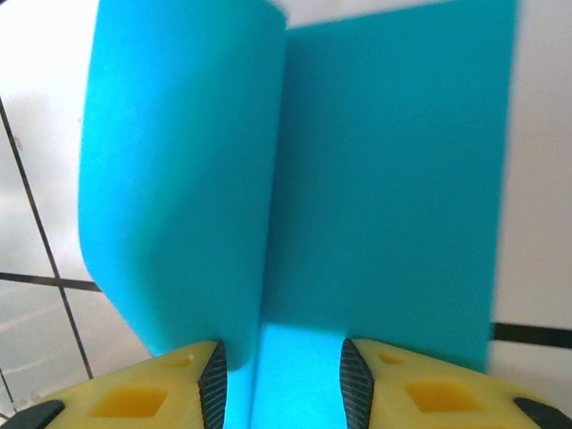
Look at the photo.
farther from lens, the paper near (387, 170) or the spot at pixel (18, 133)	The spot at pixel (18, 133)
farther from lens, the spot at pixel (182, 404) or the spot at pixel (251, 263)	The spot at pixel (251, 263)
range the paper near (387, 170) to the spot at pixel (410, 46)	2 centimeters
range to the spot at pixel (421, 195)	7 centimeters
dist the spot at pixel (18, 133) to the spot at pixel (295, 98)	12 centimeters
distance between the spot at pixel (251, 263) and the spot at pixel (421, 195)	4 centimeters
